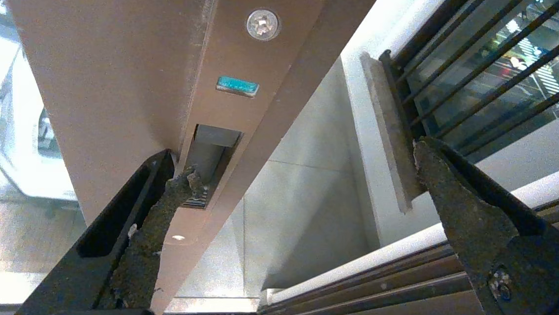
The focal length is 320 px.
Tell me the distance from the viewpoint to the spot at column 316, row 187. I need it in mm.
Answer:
1431
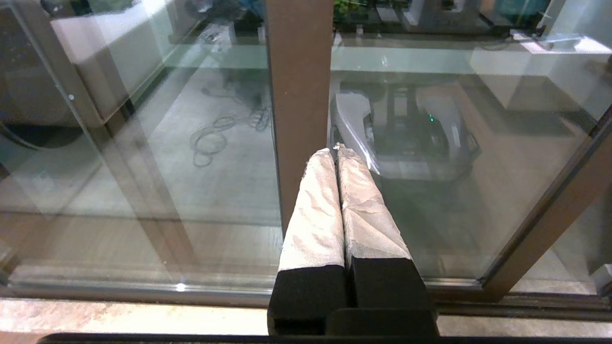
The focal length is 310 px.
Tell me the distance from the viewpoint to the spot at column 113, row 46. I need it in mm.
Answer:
445
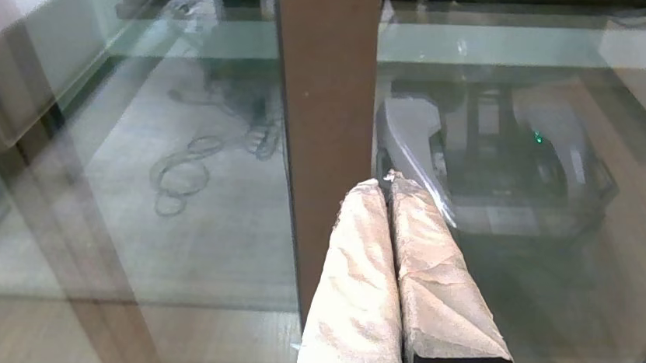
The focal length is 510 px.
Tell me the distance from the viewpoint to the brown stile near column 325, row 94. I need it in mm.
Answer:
449
